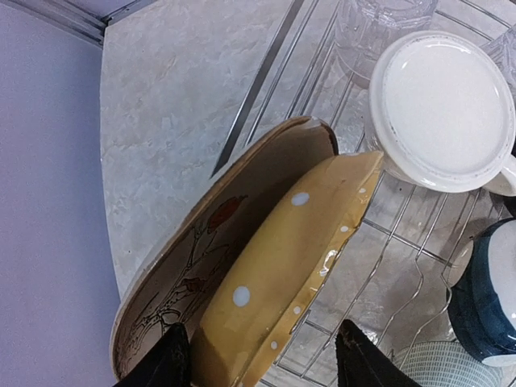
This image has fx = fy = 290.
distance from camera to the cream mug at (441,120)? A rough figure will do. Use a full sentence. Judging by eye, the cream mug at (441,120) is 13 cm from the camera.
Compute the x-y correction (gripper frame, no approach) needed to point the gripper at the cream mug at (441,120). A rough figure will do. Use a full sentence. The end effector points straight at the cream mug at (441,120) after shifting 10 cm to the right and 7 cm up.
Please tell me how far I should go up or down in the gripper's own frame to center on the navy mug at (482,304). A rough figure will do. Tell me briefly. Shift 3 cm down.
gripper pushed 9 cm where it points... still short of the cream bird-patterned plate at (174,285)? no
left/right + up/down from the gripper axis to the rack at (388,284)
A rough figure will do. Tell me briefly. Shift 12 cm to the right and 10 cm down.
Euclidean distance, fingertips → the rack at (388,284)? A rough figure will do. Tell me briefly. Measured from the fingertips, the rack is 20 cm away.
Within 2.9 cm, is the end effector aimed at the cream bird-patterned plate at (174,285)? no
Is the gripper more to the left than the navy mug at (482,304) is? yes
